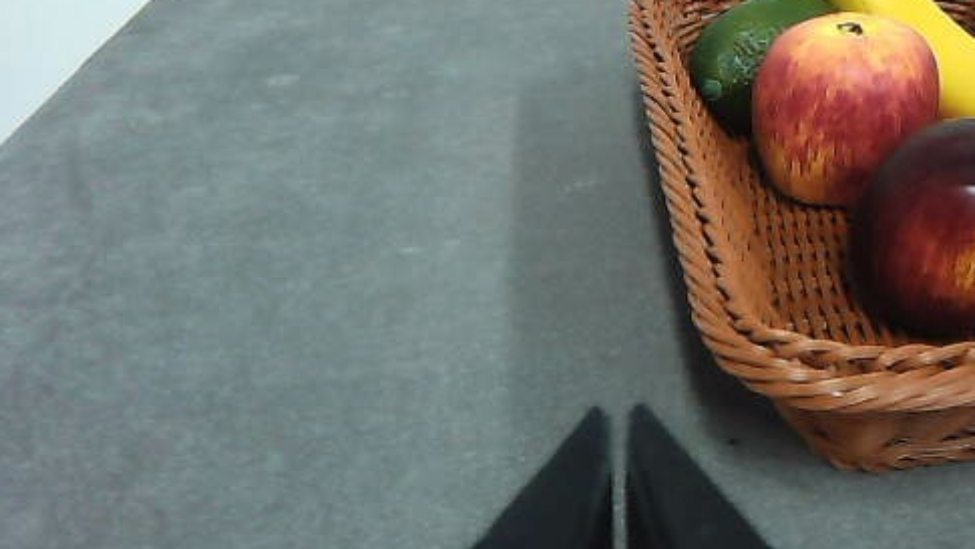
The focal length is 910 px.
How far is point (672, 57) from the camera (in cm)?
37.2
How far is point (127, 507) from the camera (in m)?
0.264
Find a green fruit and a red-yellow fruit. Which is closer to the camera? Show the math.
Green fruit: pixel (732, 43), depth ≈ 38.7 cm
Red-yellow fruit: pixel (849, 81), depth ≈ 32.0 cm
Depths: 32.0 < 38.7
Closer to the camera: red-yellow fruit
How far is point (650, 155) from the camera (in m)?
0.422
